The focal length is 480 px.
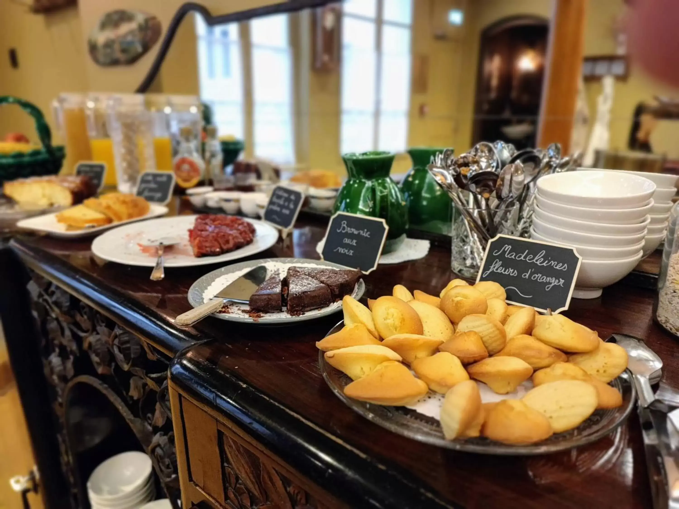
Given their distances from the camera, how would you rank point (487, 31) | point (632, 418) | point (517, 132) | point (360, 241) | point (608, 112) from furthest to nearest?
point (487, 31), point (517, 132), point (608, 112), point (360, 241), point (632, 418)

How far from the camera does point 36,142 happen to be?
3082 millimetres

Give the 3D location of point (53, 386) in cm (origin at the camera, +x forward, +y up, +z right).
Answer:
(117, -32, -70)

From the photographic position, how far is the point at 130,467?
1.25 m

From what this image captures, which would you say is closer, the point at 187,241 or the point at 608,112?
the point at 187,241

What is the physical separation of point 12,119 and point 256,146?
5.45 ft

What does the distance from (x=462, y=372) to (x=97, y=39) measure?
2.45 meters

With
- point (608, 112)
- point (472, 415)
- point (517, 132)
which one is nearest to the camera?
point (472, 415)

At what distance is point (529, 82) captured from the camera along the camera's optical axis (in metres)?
5.39

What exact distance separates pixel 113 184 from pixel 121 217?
76 cm

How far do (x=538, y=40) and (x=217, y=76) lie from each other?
12.0 feet

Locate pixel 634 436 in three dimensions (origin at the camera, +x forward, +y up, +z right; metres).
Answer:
(0.42, -0.16, 0.26)

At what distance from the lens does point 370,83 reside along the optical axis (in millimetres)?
4266

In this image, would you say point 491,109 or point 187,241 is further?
point 491,109

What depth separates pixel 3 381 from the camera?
3.95 feet

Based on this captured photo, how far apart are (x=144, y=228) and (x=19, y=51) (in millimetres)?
2808

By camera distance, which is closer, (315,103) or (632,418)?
(632,418)

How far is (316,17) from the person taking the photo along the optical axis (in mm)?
3633

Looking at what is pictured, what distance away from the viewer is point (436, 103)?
16.3ft

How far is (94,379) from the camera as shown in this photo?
37.0 inches

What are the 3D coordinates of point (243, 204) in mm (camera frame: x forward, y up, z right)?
(1235, 130, -248)

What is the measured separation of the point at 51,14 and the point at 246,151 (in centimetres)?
138

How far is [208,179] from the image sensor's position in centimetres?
174
